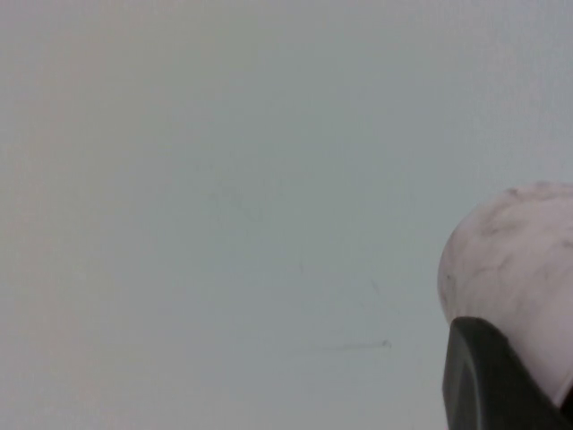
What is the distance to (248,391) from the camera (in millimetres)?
471

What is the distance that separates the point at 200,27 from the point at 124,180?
0.14m

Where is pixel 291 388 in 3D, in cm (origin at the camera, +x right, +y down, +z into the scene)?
(0.2, 14.7, 47.6)

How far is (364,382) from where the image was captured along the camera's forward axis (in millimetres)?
485

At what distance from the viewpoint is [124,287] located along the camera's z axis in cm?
45.3

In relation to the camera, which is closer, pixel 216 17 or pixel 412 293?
pixel 216 17

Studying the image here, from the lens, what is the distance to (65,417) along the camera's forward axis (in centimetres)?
45.8

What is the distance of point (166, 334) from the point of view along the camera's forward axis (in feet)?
1.51

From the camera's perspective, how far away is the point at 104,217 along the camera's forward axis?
0.45 m

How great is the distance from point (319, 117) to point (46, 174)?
8.85 inches

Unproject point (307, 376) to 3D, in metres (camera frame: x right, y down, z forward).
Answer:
(0.017, 0.137, 0.477)

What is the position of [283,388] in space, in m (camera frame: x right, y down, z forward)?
(-0.005, 0.146, 0.475)

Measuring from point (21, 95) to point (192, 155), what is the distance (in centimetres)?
13.9

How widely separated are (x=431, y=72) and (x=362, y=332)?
231 mm

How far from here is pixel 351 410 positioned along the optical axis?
0.49m

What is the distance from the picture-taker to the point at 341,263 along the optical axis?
470mm

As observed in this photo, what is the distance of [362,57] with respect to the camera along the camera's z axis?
1.483 ft

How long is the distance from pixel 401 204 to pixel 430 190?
0.03 metres

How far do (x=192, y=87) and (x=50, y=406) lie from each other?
289 mm
